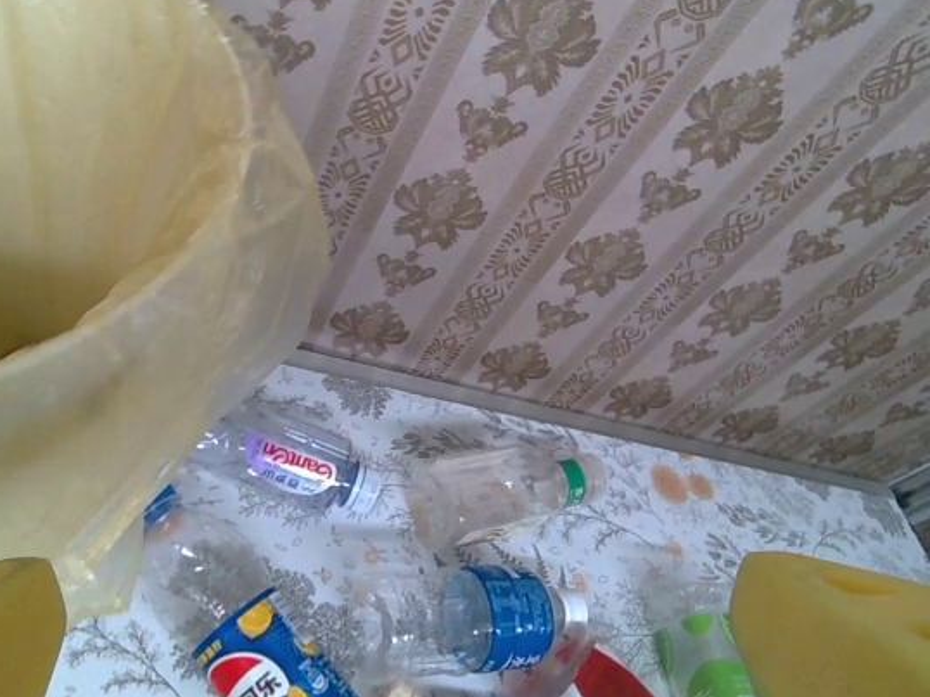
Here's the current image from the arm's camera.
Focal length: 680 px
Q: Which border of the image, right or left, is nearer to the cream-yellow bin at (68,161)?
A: left
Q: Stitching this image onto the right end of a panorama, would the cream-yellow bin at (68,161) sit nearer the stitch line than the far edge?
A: yes
